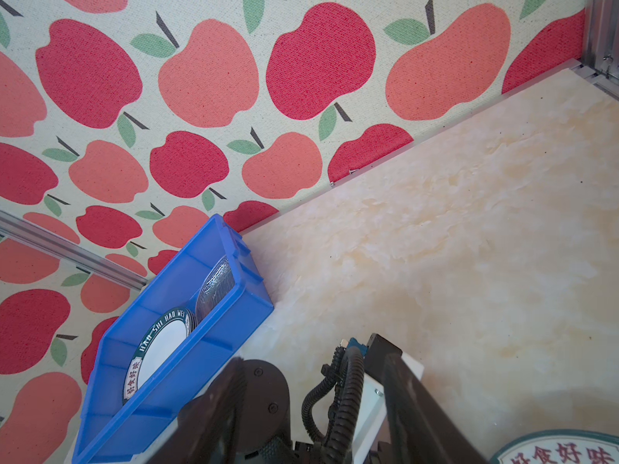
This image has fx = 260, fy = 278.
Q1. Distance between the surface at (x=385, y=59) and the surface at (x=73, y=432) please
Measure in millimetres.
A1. About 1047 mm

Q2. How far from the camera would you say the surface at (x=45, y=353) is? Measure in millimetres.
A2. About 676 mm

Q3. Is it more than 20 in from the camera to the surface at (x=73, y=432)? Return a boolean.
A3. True

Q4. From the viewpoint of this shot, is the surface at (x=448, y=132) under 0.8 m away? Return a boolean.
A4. True

